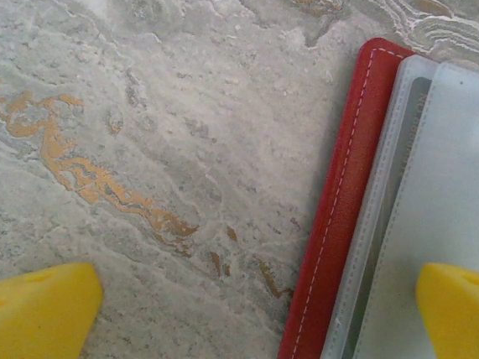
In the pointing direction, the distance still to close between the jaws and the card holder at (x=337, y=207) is 0.5 in.
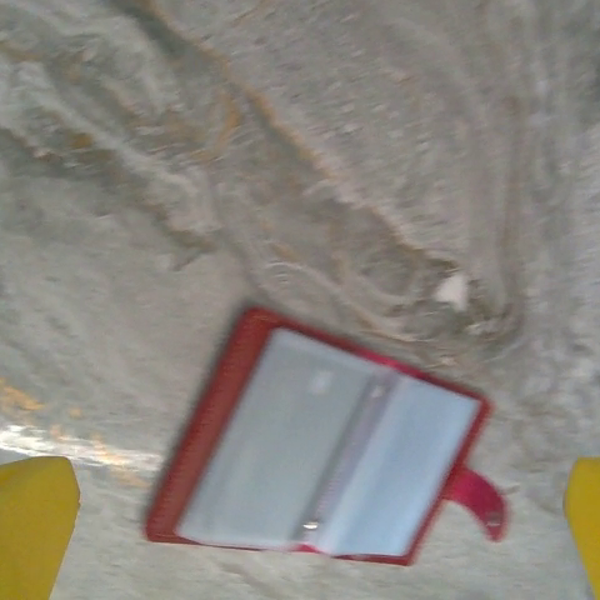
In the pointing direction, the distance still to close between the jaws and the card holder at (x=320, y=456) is 4.2 in.
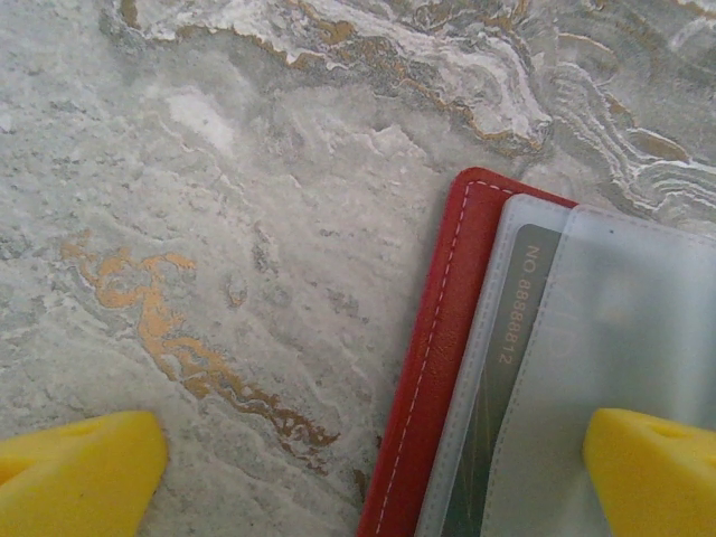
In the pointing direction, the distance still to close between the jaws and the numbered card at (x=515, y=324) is 0.5 in.
